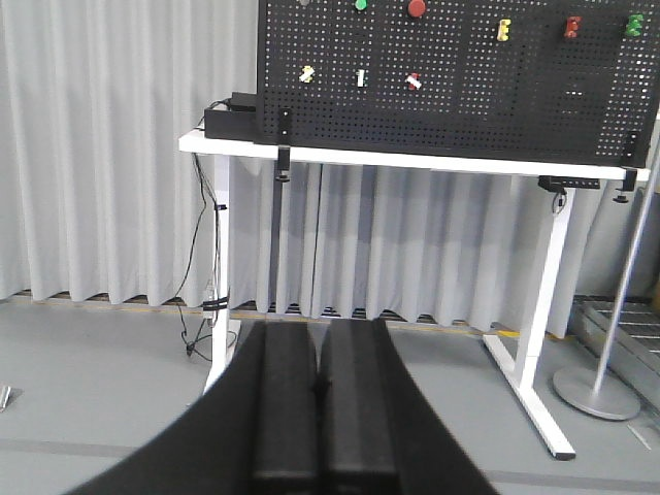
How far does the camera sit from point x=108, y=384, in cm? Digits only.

164.4

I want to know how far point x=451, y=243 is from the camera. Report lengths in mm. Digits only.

2048

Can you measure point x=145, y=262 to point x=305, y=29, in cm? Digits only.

128.4

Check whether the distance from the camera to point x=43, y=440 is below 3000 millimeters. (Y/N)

Y

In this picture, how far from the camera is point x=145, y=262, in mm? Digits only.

2084

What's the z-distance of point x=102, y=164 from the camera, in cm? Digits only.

194.5

